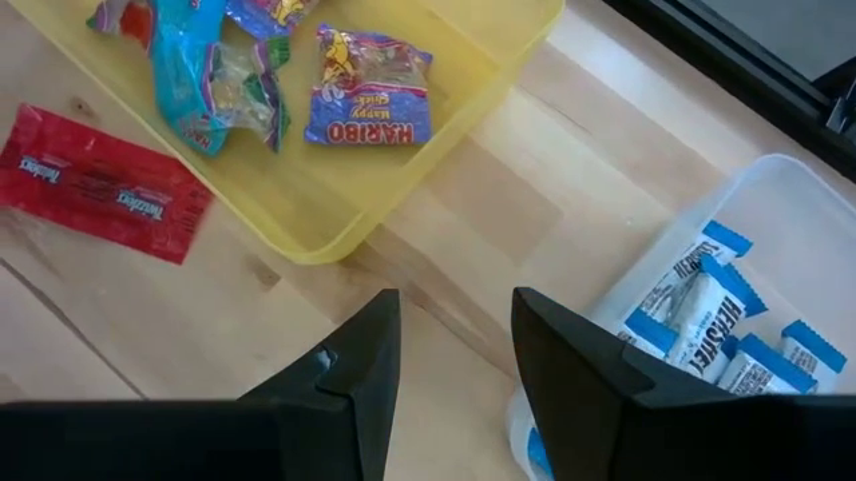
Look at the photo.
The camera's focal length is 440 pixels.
Query: Give the fingertip-relative position of the red candy packet seen at x=84, y=179, gripper frame.
Result: The TCP reaches the red candy packet seen at x=84, y=179 after a tool-frame translation of 0.192 meters left, 0.004 meters up and 0.129 meters forward.
Query: Which direction along each gripper axis, and how far, to get the fingertips on the purple packet seen at x=369, y=108?
Result: To touch the purple packet seen at x=369, y=108, the robot must shift its gripper 0.042 meters left, 0.038 meters up and 0.155 meters forward.
